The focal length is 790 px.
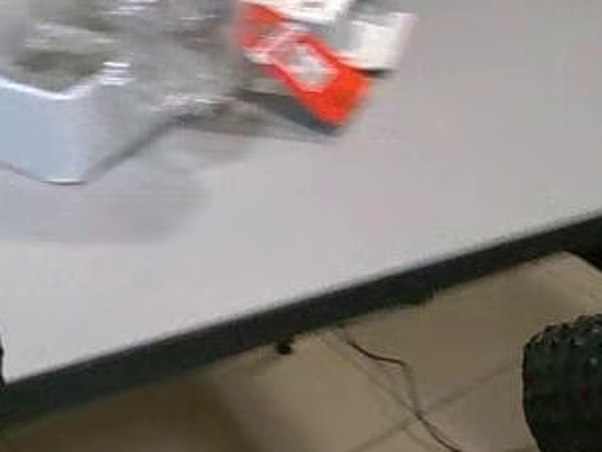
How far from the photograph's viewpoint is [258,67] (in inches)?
13.36

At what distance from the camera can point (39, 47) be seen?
0.828 feet

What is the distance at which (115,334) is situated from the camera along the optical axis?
211mm

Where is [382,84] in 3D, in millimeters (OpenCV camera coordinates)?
(39, -68, 393)

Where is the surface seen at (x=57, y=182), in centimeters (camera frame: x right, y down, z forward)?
(-8.6, -1.6, 27.1)

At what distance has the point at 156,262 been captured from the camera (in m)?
0.243

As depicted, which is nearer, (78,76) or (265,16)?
(78,76)

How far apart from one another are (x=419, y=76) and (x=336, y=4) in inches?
2.31

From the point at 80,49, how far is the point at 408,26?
0.266 metres

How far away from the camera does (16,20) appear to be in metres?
0.253

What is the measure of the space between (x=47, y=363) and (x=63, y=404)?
0.013 meters

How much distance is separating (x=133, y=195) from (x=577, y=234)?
6.65 inches

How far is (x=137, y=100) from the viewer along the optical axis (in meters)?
0.278

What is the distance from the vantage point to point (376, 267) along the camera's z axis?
258 mm

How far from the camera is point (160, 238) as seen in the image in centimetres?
25.4

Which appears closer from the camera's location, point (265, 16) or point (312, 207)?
point (312, 207)

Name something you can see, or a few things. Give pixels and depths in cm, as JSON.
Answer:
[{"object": "white tray", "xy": [8, 108], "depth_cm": 25.9}]
